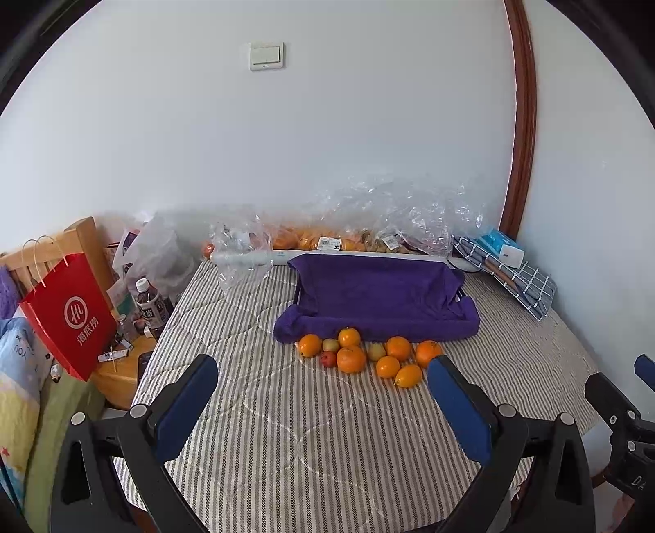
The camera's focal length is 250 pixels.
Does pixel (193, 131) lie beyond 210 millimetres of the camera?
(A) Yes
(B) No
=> A
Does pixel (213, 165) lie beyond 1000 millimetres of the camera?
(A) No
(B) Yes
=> A
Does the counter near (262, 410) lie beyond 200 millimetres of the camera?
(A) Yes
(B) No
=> A
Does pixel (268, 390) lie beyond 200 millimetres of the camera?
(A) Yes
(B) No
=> A
